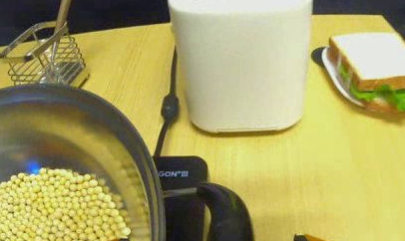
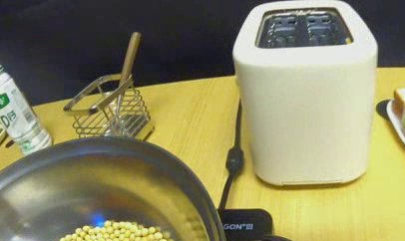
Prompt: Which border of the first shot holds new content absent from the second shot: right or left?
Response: right

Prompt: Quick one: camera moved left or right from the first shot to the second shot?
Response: left

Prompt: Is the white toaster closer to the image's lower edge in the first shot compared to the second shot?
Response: no

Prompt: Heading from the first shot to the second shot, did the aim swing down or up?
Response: up

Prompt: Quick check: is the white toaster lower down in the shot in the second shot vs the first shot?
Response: yes

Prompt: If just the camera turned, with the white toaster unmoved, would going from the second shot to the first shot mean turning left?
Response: no

